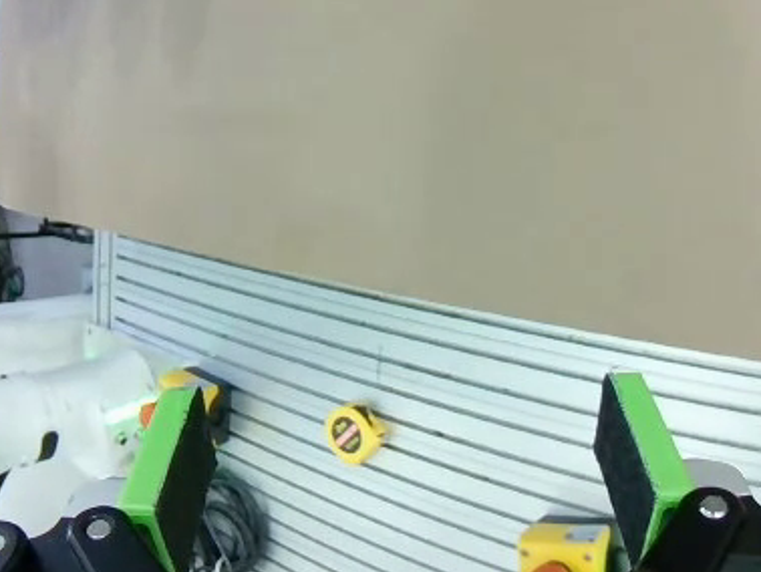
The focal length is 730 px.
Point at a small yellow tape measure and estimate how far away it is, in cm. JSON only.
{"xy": [355, 434], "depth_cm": 71.2}
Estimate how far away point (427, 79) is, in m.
0.515
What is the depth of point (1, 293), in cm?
286.5
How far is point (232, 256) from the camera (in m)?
0.637
